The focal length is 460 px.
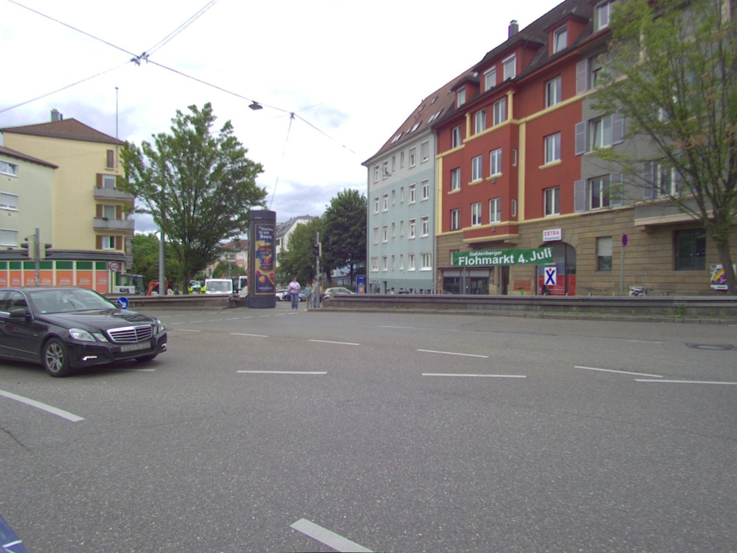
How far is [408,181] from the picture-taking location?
44.3 meters

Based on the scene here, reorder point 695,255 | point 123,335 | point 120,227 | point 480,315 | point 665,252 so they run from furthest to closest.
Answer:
point 120,227 > point 695,255 > point 665,252 > point 480,315 > point 123,335

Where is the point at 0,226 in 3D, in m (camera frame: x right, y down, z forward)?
(-30.15, -4.00, 35.79)

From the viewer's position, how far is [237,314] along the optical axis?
20505 mm

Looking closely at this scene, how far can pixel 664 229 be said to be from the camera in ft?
74.7

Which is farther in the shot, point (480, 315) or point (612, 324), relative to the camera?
point (480, 315)

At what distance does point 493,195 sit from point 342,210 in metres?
26.6

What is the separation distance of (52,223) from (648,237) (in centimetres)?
4632

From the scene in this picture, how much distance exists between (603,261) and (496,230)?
7500 mm

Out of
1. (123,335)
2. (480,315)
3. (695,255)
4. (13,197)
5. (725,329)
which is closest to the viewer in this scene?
(123,335)

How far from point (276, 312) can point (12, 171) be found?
106ft

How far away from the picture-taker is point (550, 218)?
28.8 m

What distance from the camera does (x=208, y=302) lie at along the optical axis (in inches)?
911

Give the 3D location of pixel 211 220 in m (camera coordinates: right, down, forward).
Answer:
(-8.36, -2.91, 23.92)

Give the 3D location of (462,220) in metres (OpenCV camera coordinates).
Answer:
(7.36, -4.37, 36.96)

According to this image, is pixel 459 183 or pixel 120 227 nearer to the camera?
pixel 459 183

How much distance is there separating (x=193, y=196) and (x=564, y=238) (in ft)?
70.2

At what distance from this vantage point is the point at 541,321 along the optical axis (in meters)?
14.8

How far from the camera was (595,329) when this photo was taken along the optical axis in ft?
41.3

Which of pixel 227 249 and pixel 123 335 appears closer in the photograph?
pixel 123 335

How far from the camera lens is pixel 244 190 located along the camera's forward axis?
26664 mm

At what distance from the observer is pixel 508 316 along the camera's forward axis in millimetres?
16166

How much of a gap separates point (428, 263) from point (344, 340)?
3093cm
